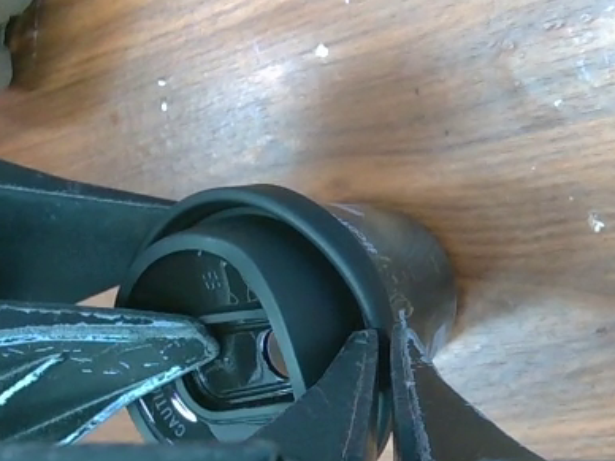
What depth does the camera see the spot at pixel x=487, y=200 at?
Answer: around 0.221 m
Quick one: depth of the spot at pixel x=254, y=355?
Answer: around 0.169 m
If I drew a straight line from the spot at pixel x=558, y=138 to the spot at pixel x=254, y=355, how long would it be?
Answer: around 0.123 m
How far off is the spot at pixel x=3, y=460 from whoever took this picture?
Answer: around 0.035 m
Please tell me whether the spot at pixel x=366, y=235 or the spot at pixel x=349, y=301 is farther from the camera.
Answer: the spot at pixel x=366, y=235
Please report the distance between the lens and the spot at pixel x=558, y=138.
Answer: around 0.204 m
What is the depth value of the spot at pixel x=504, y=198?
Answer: around 0.217 m
